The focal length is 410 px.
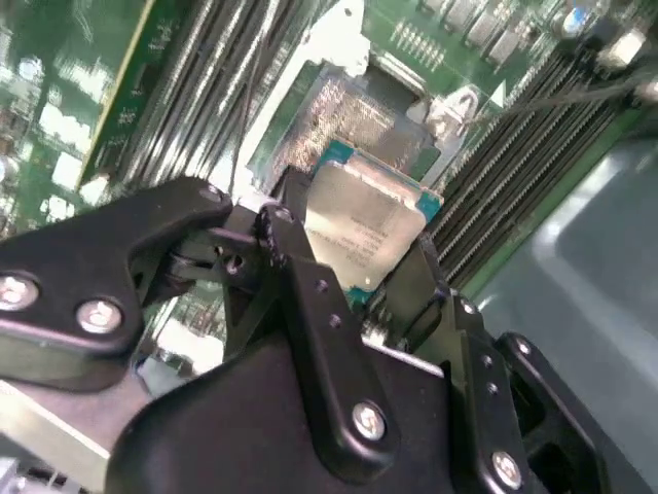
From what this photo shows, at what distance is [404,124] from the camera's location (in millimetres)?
163

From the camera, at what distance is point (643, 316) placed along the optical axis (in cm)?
12.7

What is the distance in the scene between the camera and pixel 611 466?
85 millimetres

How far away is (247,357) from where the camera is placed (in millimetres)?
73

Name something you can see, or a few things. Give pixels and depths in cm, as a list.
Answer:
- open socket (355, 114): 16.0 cm
- cpu (365, 216): 14.7 cm

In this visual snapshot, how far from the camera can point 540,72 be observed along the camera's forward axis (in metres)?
0.157

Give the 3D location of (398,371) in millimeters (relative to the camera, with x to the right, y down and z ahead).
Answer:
(15, 27, 88)

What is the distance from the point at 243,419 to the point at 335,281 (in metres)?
0.039

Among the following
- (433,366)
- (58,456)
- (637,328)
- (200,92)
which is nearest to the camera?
(58,456)

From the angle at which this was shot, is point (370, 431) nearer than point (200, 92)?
Yes

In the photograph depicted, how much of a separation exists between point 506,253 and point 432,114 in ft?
0.249

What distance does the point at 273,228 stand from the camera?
107 millimetres

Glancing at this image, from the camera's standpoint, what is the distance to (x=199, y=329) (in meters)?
0.211

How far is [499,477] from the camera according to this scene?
0.066 m

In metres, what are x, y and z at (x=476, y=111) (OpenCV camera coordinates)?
(0.060, -0.053, 0.163)

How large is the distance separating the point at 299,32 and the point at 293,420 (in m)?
0.138

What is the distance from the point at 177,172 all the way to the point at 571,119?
16.4 centimetres

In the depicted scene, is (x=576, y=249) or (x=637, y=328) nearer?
(x=637, y=328)
